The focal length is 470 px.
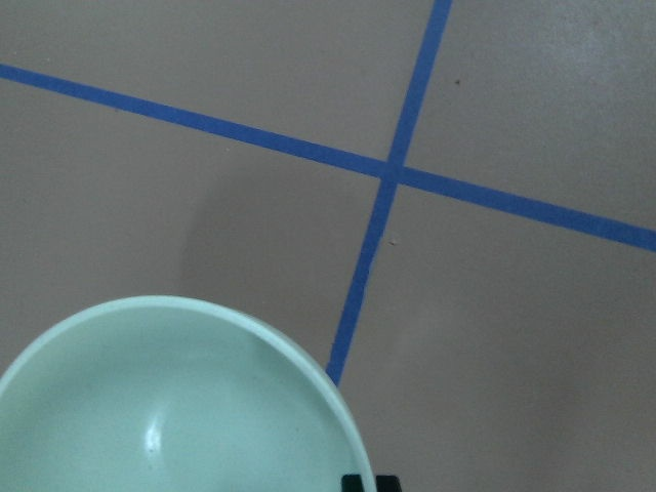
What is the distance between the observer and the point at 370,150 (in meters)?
0.272

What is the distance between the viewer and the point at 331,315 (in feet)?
0.902

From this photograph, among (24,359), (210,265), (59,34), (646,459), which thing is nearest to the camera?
(24,359)

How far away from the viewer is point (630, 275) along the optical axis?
0.771ft

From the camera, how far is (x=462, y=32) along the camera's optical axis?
0.261 m

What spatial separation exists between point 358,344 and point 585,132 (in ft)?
0.542

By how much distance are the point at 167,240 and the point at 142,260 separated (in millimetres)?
23

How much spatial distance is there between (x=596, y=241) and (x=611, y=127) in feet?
0.192

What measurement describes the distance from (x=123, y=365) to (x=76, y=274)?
173 mm

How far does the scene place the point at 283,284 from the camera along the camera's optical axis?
28.3cm

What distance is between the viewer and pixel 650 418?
231 millimetres

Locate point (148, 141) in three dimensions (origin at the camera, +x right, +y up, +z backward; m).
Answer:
(-0.119, 0.068, -0.312)

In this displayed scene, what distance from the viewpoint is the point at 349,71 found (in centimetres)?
27.7

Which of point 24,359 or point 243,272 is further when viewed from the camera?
point 243,272

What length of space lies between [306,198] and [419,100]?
0.085m

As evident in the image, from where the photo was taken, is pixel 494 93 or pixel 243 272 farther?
pixel 243 272

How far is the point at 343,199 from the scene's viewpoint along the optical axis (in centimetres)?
27.5

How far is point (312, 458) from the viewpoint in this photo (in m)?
0.183

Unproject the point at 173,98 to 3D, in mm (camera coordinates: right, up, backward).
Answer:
(-101, 95, -308)

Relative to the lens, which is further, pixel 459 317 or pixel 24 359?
pixel 459 317

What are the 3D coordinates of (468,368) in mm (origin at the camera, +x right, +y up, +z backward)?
(75, -67, -254)

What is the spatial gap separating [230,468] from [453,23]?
251 mm

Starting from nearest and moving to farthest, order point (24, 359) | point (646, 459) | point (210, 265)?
point (24, 359) → point (646, 459) → point (210, 265)
